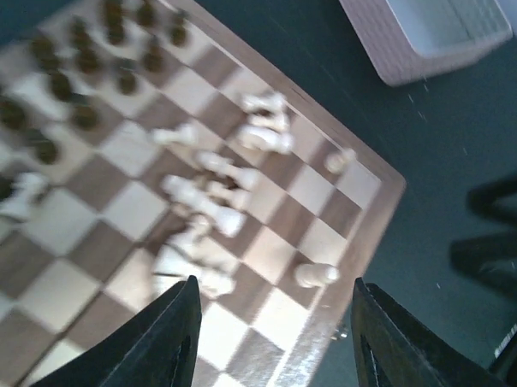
Hand frame: the dark brown chessmen located at column 152, row 58's up/down offset from the tool axis?
[A] up 5.0 centimetres [B] down 5.0 centimetres
A

Forward gap along the approach axis between gripper tips and the board located at column 77, row 263?
[A] 4.2 centimetres [B] 2.2 centimetres [C] 8.0 centimetres [D] 15.2 centimetres
C

how far in front of the tool tip is the dark brown chessmen located at column 152, row 58, along the approach
[A] 9.8 centimetres [B] 17.1 centimetres
B

Gripper-to-dark pawn located at column 126, row 66 alignment offset, please.
[A] right 9.6 centimetres / down 4.8 centimetres [B] right 9.6 centimetres / up 4.8 centimetres [C] left 9.6 centimetres / down 4.8 centimetres [D] left 9.6 centimetres / up 4.8 centimetres
D

Given the gripper's current pointing direction, how far ahead of the fingertips is the dark pawn located at column 126, row 66?
[A] 8.2 centimetres [B] 26.0 centimetres [C] 14.6 centimetres [D] 46.2 centimetres
C

The gripper needs to line up with the dark brown chessmen located at column 152, row 58; what side-to-side move does that take?
[A] left 8.7 centimetres [B] right 8.7 centimetres
A

